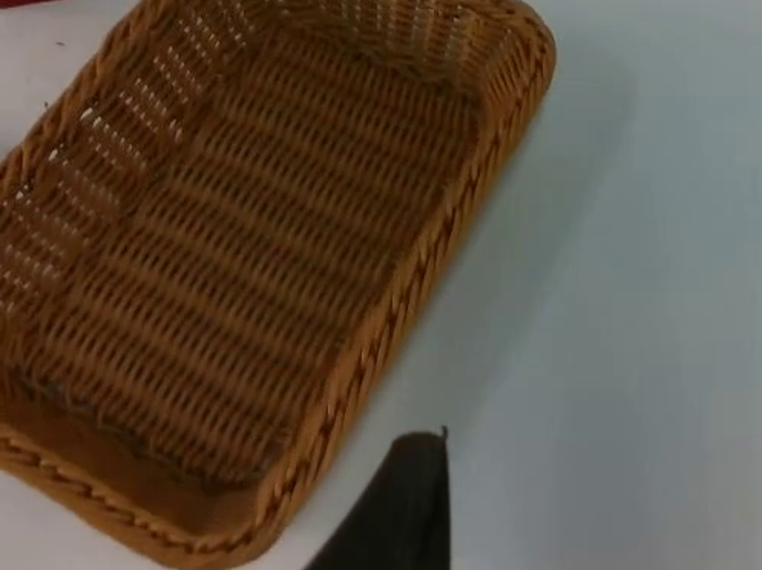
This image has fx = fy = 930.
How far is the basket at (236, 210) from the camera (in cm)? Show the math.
True size ≈ 19.6 cm
Edges: (46, 112), (410, 324)
Apparent size = sqrt((410 - 46)^2 + (324 - 112)^2) = 421 px
Distance = focal length * true size / apparent size = 930 * 19.6 / 421 = 43.3 cm
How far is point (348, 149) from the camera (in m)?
0.484
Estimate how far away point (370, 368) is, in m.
0.380
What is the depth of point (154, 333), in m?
0.440
